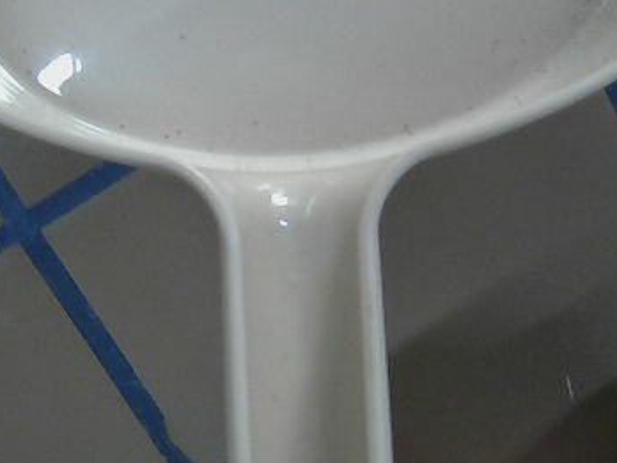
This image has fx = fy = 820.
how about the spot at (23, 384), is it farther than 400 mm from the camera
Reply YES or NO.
NO.

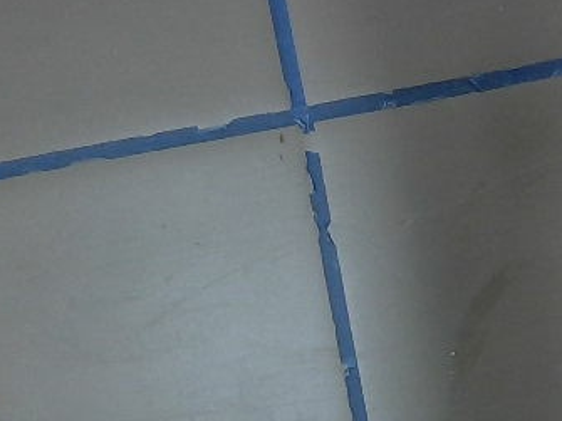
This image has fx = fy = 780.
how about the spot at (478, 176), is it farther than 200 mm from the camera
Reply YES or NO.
YES.

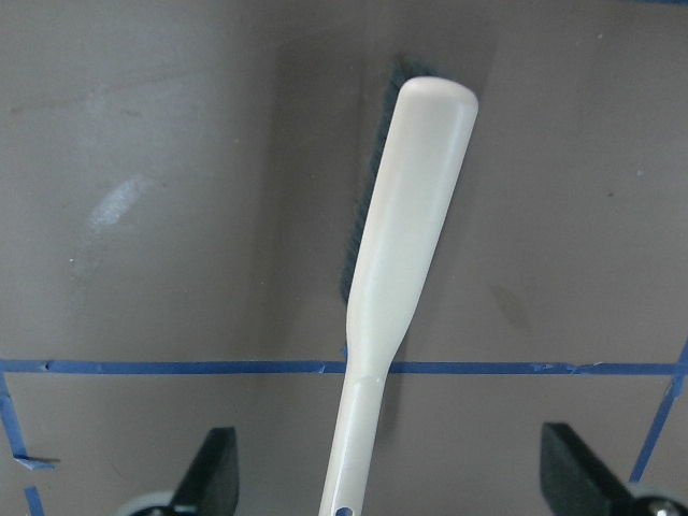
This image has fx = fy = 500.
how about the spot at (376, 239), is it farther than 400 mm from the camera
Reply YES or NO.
NO.

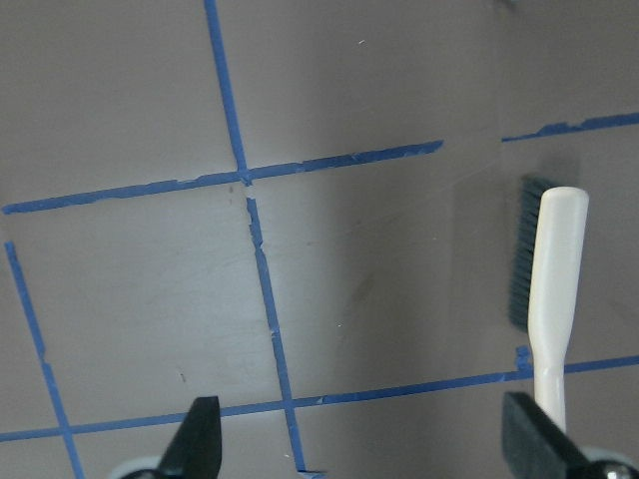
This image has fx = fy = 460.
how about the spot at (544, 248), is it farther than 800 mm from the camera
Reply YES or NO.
NO.

